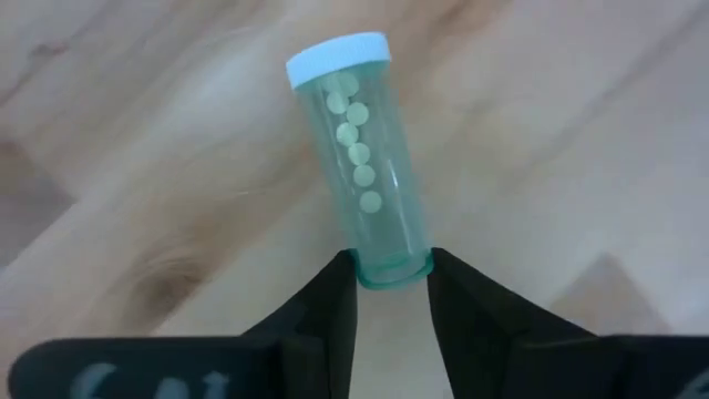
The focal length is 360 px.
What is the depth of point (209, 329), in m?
0.116
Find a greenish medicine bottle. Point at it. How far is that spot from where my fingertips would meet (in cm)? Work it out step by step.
Where the fingertips would meet: pixel (391, 266), depth ~ 11.0 cm
Greenish medicine bottle: pixel (338, 70), depth ~ 8.4 cm
Forward = object depth - fingertip depth = 8.4 - 11.0 = -2.6 cm
Right of the fingertips ~ -1.5 cm
Down from the fingertips ~ -5.0 cm
Total distance = sqrt(forward**2 + right**2 + down**2) = sqrt((-2.6)**2 + (-1.5)**2 + (-5.0)**2) = 5.8 cm
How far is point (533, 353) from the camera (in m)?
0.051
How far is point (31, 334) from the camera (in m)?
0.110
